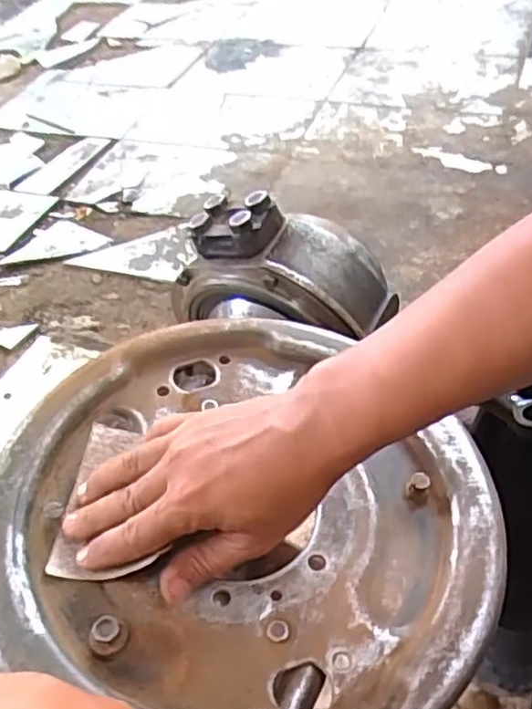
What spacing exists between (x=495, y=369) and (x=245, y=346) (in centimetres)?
20.3

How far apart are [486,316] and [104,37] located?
5.922 feet

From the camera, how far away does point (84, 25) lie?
1.902 metres

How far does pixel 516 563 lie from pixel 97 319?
75.0 cm

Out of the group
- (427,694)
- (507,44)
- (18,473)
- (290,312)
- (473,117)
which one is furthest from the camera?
(507,44)

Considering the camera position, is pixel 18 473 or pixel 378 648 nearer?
pixel 378 648

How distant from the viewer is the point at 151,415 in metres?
0.438

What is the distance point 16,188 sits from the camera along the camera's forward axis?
133.7cm

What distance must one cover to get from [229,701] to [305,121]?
133.2cm

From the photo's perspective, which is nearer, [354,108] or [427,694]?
[427,694]

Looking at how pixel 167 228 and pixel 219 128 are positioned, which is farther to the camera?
pixel 219 128

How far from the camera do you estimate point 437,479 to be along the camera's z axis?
40.1cm

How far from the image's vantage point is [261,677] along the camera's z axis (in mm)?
327

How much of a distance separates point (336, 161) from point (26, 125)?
0.708 metres

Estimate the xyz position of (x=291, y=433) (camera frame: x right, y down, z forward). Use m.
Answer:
(0.013, 0.040, 0.328)

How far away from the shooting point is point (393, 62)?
5.246 feet

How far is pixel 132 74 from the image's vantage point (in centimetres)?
166.0

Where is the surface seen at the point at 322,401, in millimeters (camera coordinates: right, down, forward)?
(28, 24, 328)

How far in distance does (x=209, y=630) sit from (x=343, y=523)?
0.101 meters

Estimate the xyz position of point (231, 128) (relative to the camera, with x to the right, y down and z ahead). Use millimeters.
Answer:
(-75, -480, 1453)

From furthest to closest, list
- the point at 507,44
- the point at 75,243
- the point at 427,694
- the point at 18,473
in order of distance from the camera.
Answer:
1. the point at 507,44
2. the point at 75,243
3. the point at 18,473
4. the point at 427,694

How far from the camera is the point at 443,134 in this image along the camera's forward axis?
1.367 metres

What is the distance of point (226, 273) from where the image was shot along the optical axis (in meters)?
0.528
